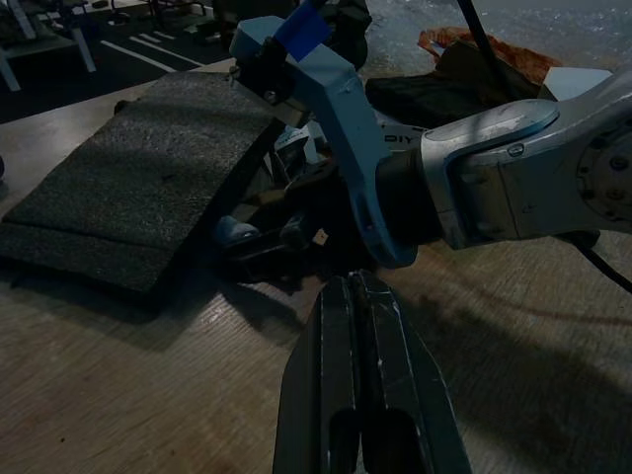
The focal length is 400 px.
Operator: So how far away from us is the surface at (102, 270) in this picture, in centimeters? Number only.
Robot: 22.4
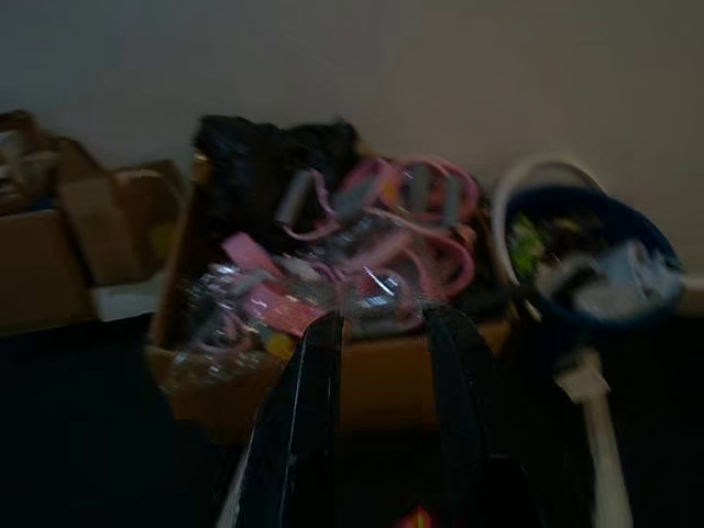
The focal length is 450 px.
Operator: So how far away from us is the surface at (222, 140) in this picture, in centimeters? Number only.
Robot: 71.9
